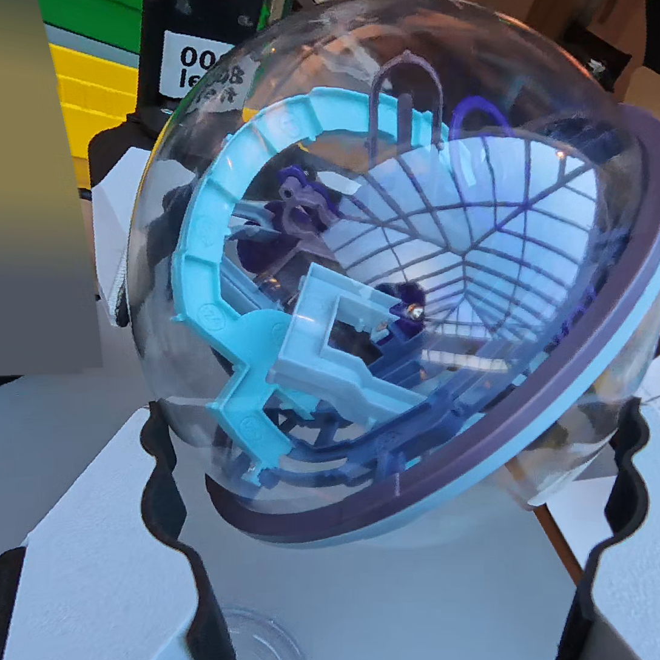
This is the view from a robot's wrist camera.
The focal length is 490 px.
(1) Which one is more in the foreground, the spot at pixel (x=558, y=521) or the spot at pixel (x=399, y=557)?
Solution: The spot at pixel (x=399, y=557)
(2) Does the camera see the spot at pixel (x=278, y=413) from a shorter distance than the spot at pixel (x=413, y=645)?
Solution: Yes
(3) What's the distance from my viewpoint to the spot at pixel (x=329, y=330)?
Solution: Approx. 10.9 cm
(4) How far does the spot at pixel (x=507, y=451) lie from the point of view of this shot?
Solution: Approx. 8.6 cm
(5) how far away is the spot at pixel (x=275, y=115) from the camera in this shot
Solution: Approx. 12.8 cm
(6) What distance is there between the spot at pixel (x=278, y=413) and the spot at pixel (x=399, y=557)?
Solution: Approx. 30.0 cm
